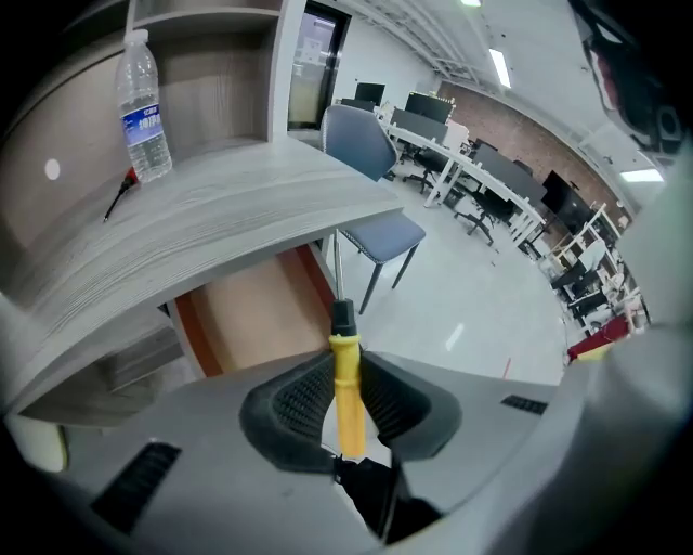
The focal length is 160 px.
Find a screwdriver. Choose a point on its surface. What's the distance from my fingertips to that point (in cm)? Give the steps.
Where the fingertips would meet: at (357, 350), depth ~ 11.0 cm
Screwdriver: at (344, 338), depth ~ 11.0 cm
Ahead = object depth - fingertip depth = 11.0 - 11.0 = 0.0 cm
Right of the fingertips ~ -0.9 cm
Down from the fingertips ~ -0.9 cm
Total distance = sqrt(ahead**2 + right**2 + down**2) = sqrt(0.0**2 + (-0.9)**2 + (-0.9)**2) = 1.3 cm
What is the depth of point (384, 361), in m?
0.092
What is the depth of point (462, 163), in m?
1.349
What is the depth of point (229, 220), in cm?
11.4
